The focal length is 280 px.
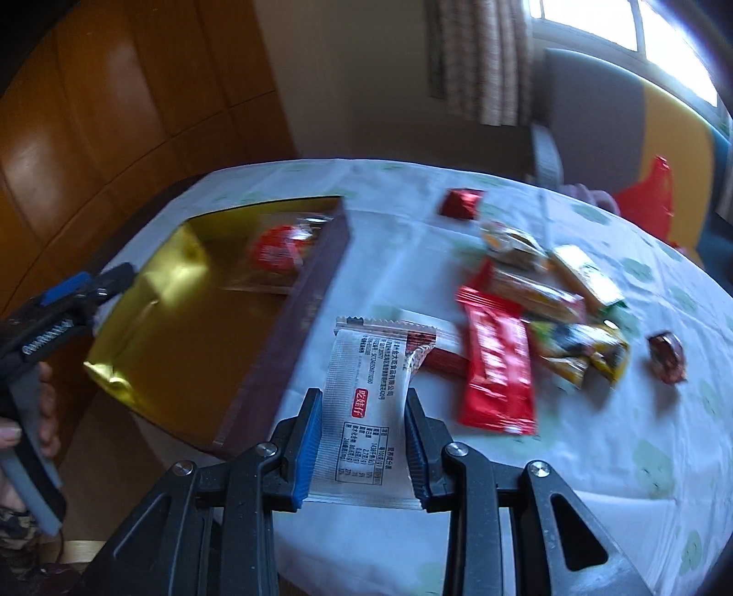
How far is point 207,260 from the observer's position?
362mm

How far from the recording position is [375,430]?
0.100 metres

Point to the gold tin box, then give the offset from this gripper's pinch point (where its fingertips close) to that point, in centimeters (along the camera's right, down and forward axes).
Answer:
(183, 330), offset (-20.7, -2.4, 15.3)

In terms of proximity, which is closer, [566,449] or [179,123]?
[566,449]

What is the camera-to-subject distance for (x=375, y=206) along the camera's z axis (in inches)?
14.28

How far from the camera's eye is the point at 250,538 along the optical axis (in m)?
0.042

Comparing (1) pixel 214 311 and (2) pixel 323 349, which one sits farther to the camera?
(1) pixel 214 311

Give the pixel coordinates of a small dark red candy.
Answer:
(667,356)

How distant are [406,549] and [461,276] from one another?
0.243 meters

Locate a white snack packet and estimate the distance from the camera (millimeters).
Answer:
(367,407), 106 millimeters

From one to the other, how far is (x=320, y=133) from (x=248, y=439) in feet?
5.780

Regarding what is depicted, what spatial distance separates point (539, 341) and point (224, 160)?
160.5 centimetres

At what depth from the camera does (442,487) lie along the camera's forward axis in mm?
64

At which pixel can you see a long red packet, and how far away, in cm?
[496,366], 18.4 cm

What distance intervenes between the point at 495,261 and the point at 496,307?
0.183 ft

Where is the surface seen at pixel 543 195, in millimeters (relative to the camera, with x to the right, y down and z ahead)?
(286, -193, 339)

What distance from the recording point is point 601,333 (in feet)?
0.561

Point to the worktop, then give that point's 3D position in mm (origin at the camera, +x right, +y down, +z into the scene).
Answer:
[572,458], at (156, 102, 144)

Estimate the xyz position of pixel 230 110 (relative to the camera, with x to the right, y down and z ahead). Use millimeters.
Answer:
(-702, -1130, 1086)

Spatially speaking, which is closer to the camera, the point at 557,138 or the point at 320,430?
the point at 320,430

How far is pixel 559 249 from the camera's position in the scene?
0.251 m

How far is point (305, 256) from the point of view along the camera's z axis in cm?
25.1
